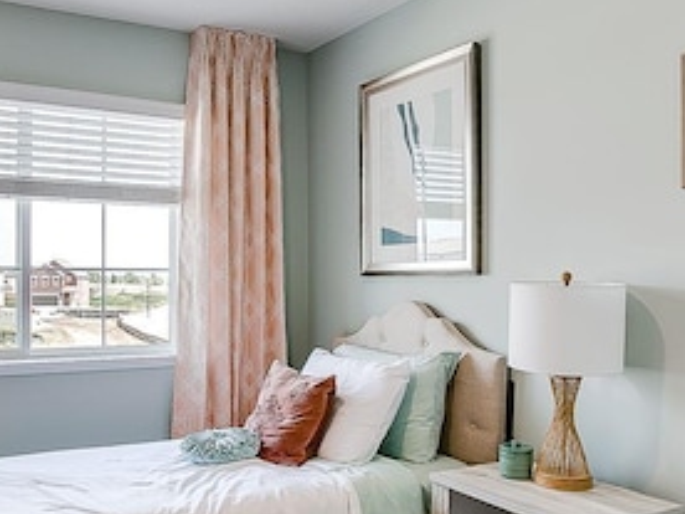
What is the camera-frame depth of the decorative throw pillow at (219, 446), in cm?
277.5
